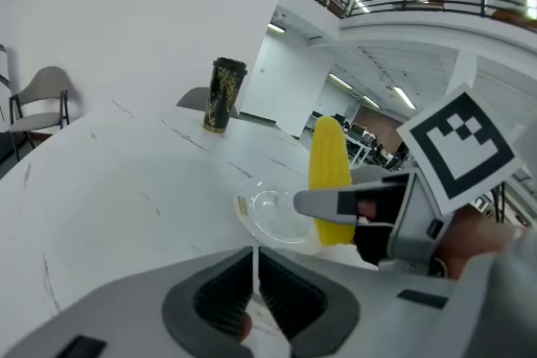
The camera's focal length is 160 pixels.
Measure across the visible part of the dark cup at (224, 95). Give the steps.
True size ≈ 6.7 cm
Edges: (209, 93), (236, 98)
Apparent size = √((236 − 209)² + (98 − 93)²) = 27 px
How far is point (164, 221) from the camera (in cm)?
15.2
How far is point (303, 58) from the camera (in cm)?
350.7
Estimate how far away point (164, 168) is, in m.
0.222
